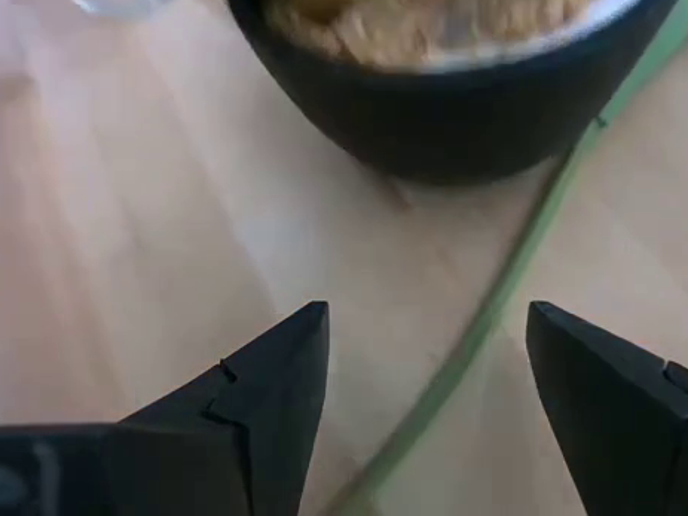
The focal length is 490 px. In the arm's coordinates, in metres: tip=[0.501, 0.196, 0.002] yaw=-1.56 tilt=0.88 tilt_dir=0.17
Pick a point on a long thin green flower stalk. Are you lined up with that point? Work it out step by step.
Long thin green flower stalk: pixel (508, 284)
Where the gripper would land, going straight down: (445, 337)
Error right in the image: about 0.016 m
Error up in the image: about 0.013 m
Image right, in the arm's axes = (cos(yaw), sin(yaw)) = (cos(-1.56), sin(-1.56)) = (0.011, -1.000)
Image up, in the arm's axes = (-sin(yaw), cos(yaw)) = (1.000, 0.011)
Move = error right * image right + error up * image up = 0.016 * (0.011, -1.000) + 0.013 * (1.000, 0.011) = (0.013, -0.016) m
Target = tip + move = (0.501, 0.196) + (0.013, -0.016) = (0.514, 0.180) m
Distance to move = sqrt(0.013^2 + (-0.016)^2) = 0.021 m
Lined up (within 0.02 m)? 0.021 >= 0.02, so no
